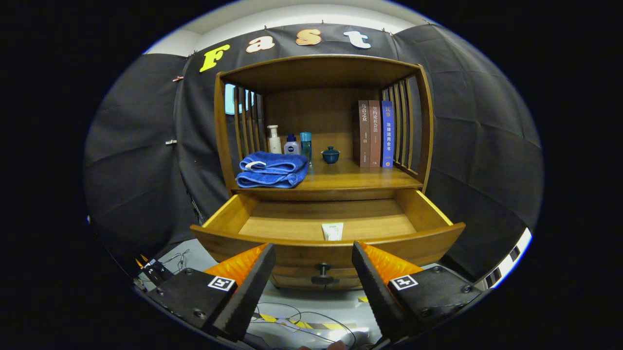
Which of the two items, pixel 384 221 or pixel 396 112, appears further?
pixel 396 112

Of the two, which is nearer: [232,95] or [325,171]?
[325,171]

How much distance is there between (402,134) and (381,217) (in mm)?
310

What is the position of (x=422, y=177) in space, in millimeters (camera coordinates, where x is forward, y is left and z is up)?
(358, -286, 13)

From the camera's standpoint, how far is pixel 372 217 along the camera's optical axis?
1.430 ft

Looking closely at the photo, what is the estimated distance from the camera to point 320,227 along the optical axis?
410 millimetres

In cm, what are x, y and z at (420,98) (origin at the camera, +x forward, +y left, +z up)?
(29.7, -27.9, 25.4)

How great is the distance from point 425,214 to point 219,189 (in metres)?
1.365

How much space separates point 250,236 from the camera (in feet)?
0.719

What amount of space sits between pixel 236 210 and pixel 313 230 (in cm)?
21.6

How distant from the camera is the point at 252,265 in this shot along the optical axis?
96 millimetres

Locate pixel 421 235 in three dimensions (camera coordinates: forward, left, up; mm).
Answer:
(190, -162, -94)

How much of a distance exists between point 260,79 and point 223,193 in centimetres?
111.4

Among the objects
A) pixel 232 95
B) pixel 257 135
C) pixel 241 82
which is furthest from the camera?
pixel 232 95

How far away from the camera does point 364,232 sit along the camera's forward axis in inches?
14.63

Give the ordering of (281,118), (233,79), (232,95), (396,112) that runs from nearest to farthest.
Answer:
(233,79) → (396,112) → (281,118) → (232,95)

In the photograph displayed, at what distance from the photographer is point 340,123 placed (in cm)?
63.8

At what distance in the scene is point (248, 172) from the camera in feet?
1.307

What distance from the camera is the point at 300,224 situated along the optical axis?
1.405ft

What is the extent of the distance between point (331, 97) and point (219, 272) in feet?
2.386

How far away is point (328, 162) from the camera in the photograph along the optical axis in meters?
0.601

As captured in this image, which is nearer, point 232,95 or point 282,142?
point 282,142

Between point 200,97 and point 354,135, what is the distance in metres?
1.196
